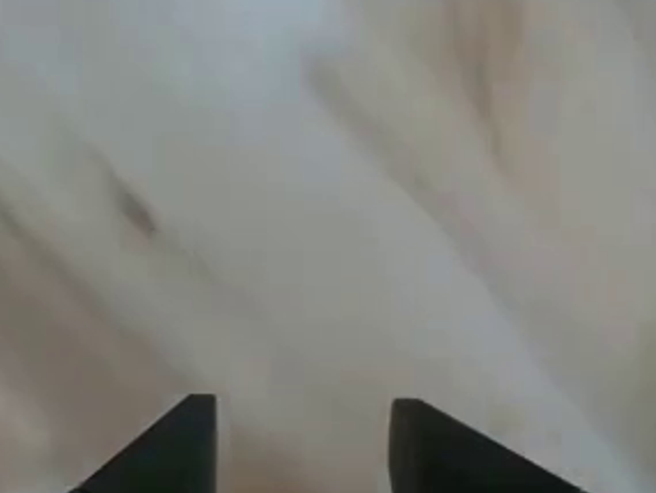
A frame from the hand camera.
The camera is separated from the spot at pixel (420, 199) by 0.20 m.
Measured from the camera, the spot at pixel (24, 210) is 0.18 m away.
The distance from the camera to the spot at pixel (618, 385) is 0.21 m.
